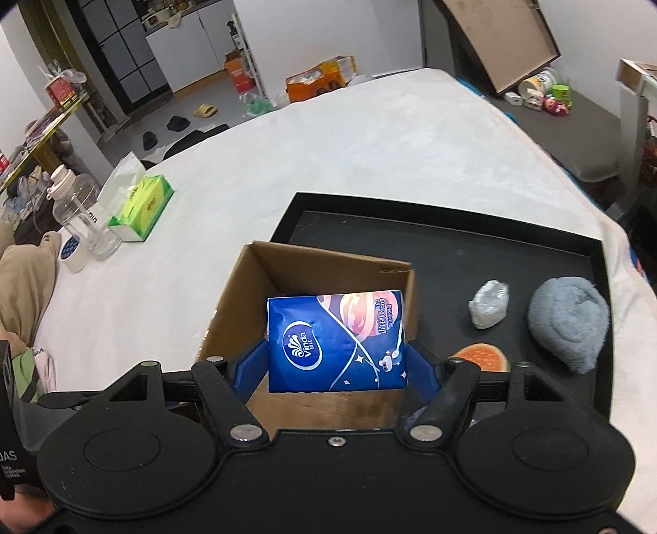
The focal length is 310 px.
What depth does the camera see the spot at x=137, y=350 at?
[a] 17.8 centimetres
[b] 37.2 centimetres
b
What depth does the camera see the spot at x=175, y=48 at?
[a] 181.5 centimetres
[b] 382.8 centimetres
a
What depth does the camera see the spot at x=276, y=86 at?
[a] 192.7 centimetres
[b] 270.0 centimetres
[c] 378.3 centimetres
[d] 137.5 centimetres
d
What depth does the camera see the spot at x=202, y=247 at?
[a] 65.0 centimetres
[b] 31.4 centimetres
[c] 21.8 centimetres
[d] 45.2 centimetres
d
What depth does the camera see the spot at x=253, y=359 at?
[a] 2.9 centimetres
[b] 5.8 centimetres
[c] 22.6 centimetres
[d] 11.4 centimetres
d
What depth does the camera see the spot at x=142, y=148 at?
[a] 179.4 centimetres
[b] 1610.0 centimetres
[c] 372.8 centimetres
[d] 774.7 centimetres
a
